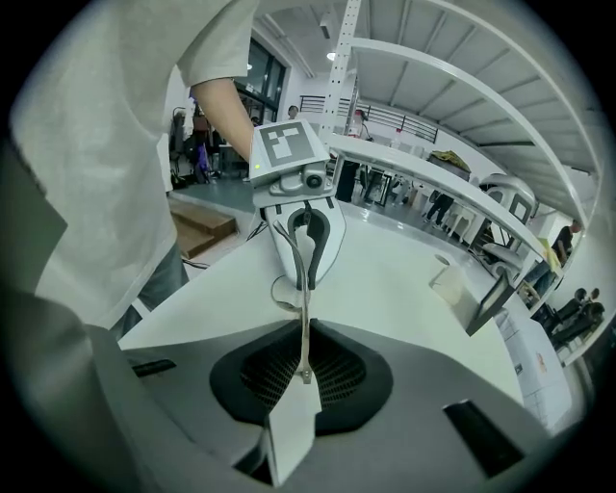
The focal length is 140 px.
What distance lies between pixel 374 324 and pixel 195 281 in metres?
0.25

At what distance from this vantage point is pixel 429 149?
3608 millimetres

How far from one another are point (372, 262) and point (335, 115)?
0.50m

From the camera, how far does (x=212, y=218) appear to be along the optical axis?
1.56m

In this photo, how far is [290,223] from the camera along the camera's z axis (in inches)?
6.41

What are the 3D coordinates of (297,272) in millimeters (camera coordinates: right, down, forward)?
(-10, 28, 149)

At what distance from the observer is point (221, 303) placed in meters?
0.16

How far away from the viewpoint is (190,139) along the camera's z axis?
1961 millimetres

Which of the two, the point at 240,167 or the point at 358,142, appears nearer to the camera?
the point at 358,142

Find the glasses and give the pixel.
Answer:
[304,326]

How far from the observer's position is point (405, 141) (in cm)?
399.7

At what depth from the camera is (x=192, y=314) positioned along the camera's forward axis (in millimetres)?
136

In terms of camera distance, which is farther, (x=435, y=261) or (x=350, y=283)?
(x=435, y=261)

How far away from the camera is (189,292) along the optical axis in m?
0.16

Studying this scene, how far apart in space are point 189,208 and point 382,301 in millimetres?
2397

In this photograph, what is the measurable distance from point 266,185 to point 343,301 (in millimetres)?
187

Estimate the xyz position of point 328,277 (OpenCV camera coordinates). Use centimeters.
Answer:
(3.4, 5.2, 23.4)

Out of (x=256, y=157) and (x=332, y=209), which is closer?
(x=256, y=157)
